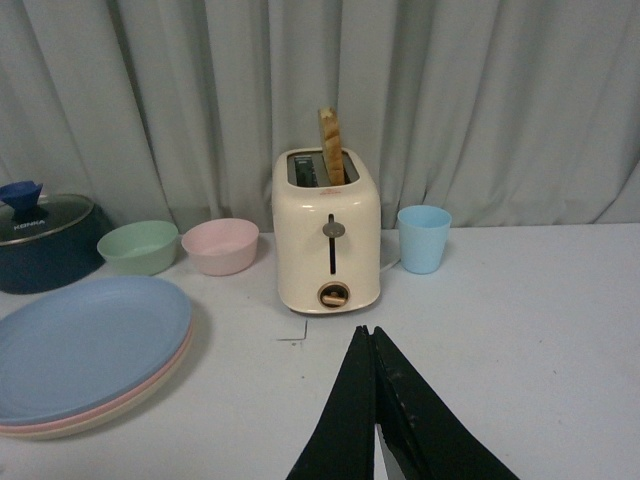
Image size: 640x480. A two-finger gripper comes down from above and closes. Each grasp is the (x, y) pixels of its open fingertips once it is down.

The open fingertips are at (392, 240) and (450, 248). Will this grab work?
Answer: Yes

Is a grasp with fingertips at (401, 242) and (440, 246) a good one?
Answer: No

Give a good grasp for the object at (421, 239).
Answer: [[390, 239], [453, 245]]

